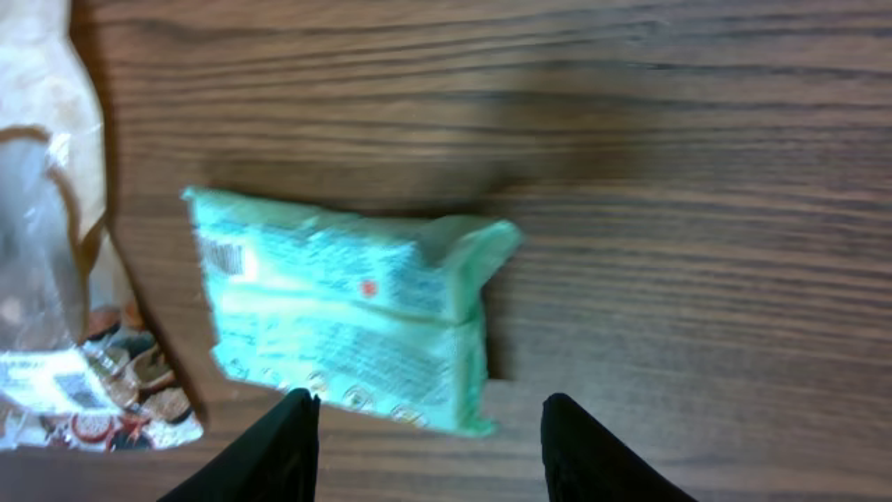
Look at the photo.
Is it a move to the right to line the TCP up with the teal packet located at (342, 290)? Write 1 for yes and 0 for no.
0

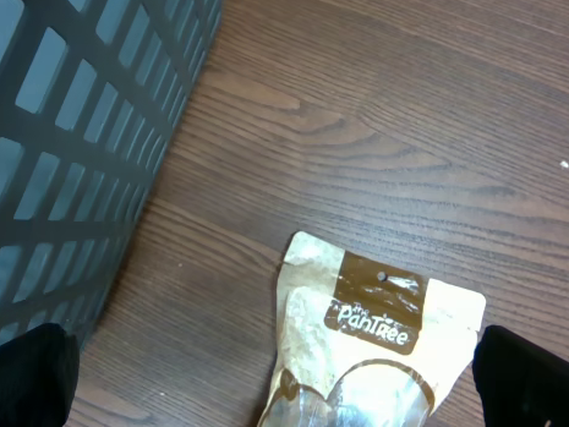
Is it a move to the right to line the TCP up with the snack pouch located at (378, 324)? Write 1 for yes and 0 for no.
1

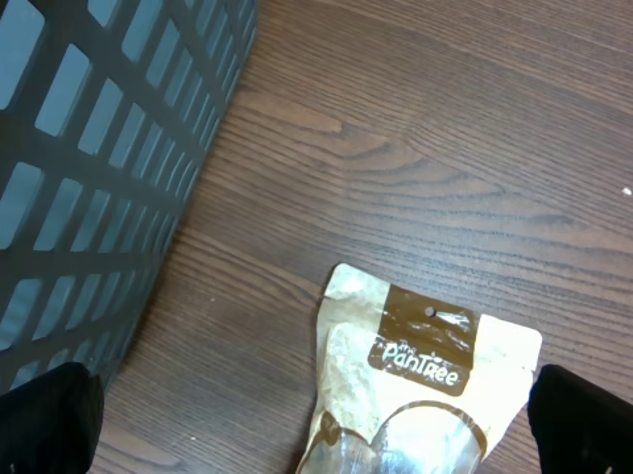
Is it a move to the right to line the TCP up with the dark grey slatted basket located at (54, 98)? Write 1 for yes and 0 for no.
0

